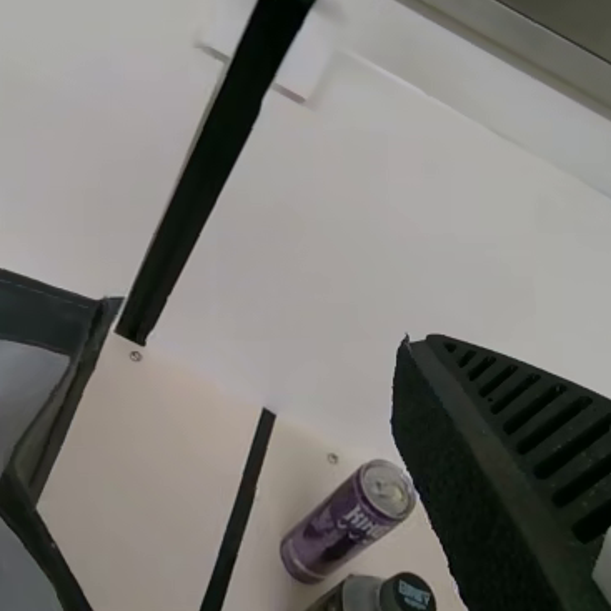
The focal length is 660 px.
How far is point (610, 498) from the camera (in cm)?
7.2
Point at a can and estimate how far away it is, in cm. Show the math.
Location: (373, 498)
Edge pixels: (326, 499), (367, 545)
Apparent span = sqrt((367 - 326)**2 + (545 - 499)**2) = 62 px
Actual span ~ 5.2 cm
Distance from the camera = focal length * actual span / apparent span = 660 * 5.2 / 62 = 55.4 cm
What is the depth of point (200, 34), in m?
0.512
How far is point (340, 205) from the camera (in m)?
0.578
